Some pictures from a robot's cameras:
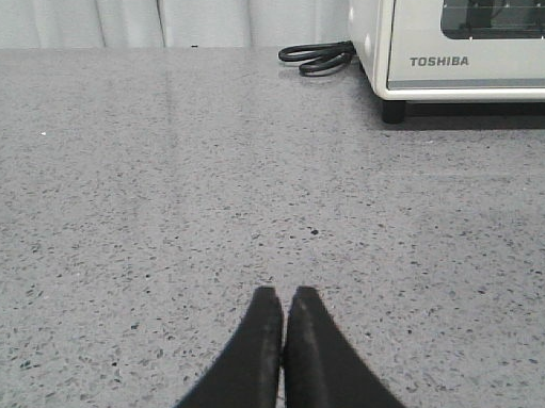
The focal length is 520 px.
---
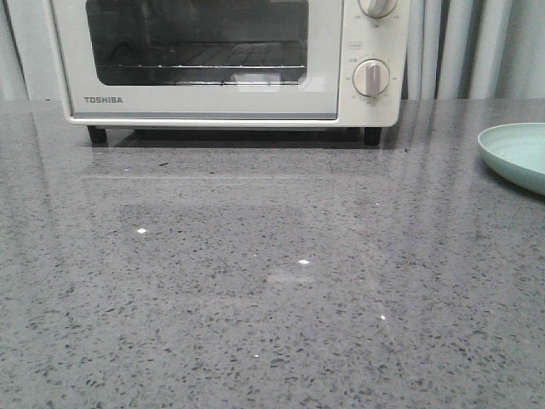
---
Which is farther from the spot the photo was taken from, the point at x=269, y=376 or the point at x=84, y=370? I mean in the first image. the point at x=84, y=370
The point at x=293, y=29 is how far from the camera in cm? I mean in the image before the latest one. 63.5 cm
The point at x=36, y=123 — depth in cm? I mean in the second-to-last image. 42.7 cm
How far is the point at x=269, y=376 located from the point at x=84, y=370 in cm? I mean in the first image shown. 14.8 cm
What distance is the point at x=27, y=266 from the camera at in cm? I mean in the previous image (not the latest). 26.2 cm
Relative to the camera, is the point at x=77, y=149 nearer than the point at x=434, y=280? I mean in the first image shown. no
